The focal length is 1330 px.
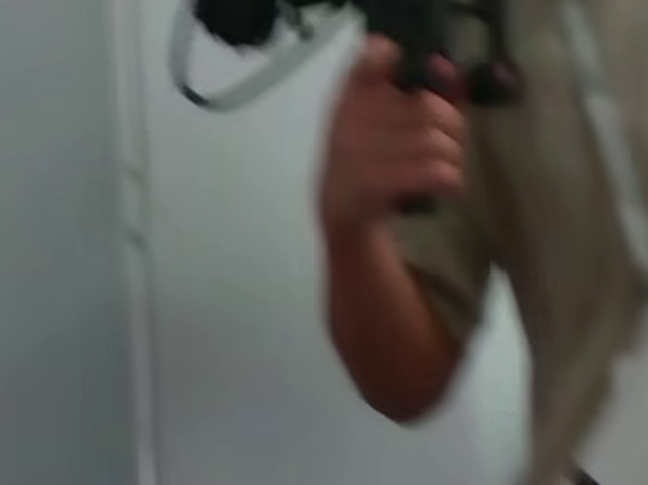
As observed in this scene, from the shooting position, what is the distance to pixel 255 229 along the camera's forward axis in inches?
52.57

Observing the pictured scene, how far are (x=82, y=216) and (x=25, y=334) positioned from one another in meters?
0.129

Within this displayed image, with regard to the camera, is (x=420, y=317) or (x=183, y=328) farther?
(x=183, y=328)

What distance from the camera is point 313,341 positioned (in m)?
1.358

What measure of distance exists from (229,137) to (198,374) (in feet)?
0.780

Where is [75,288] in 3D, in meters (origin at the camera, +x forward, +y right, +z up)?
(1.282, -0.240, -0.045)

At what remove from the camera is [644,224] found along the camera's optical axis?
81.5cm

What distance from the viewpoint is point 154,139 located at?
1296 millimetres

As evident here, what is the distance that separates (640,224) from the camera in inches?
32.11

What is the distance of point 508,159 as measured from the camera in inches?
34.46

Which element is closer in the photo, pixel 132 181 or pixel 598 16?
pixel 598 16

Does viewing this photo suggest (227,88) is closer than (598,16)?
No

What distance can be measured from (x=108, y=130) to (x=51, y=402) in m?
0.271

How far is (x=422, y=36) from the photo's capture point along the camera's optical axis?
0.754 m

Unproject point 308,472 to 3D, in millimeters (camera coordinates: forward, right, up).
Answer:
(1364, -16, -235)

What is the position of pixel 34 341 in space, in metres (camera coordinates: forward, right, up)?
(1.282, -0.282, -0.097)

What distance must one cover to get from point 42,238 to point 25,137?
100mm

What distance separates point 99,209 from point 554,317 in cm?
55.2

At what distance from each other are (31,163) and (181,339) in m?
0.226

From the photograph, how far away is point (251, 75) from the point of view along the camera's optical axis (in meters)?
1.330

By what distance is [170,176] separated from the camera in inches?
51.26
